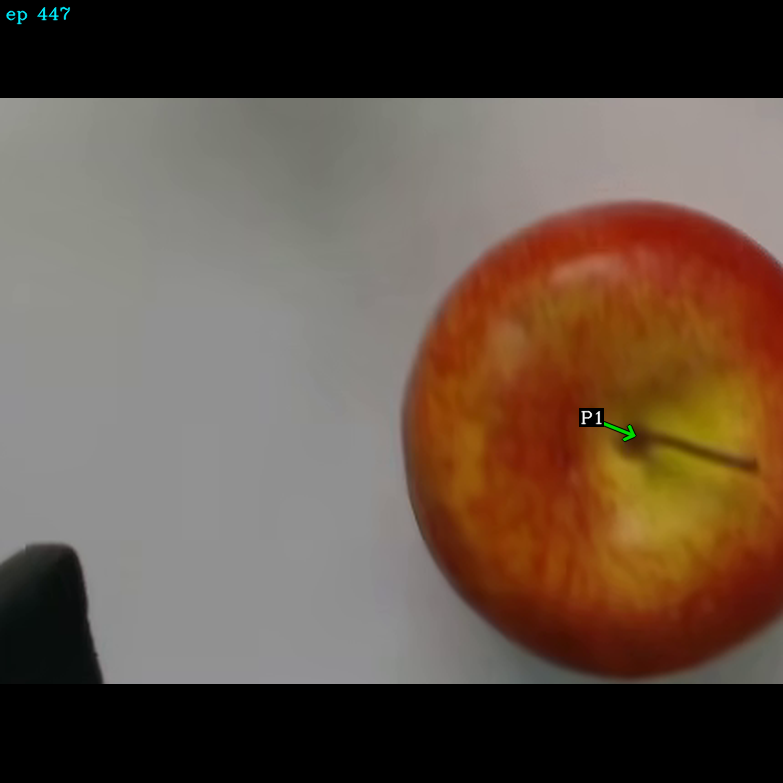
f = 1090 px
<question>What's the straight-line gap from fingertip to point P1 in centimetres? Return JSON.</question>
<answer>{"value_cm": 5.8}</answer>
